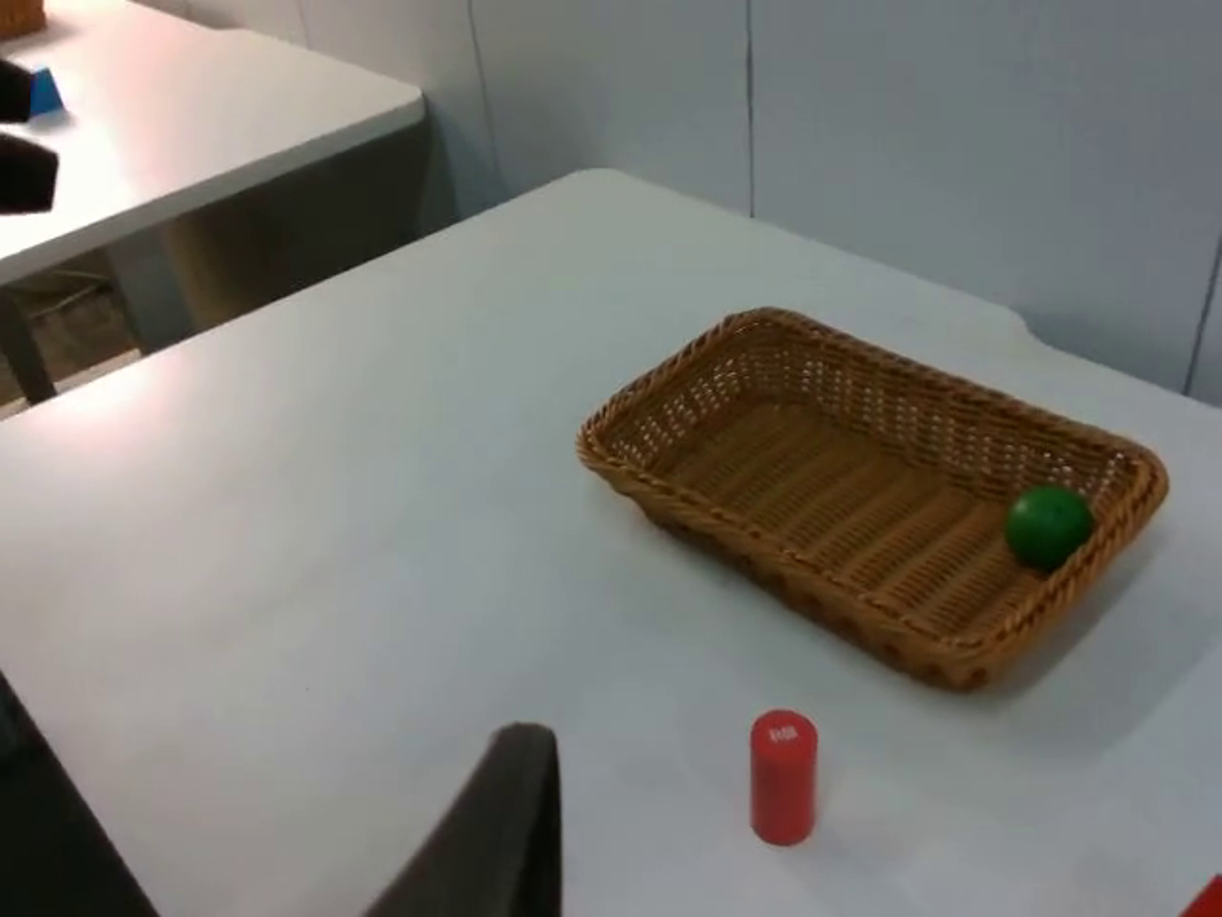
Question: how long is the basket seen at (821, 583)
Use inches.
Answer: 11.9 in

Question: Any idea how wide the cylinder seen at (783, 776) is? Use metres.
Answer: 0.028 m

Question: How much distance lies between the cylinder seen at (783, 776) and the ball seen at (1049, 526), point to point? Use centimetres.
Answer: 21.6 cm

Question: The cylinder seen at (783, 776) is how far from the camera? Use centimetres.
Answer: 49.7 cm

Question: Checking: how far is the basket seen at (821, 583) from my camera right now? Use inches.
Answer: 22.9 in

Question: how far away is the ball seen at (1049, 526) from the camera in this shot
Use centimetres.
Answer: 60.8 cm

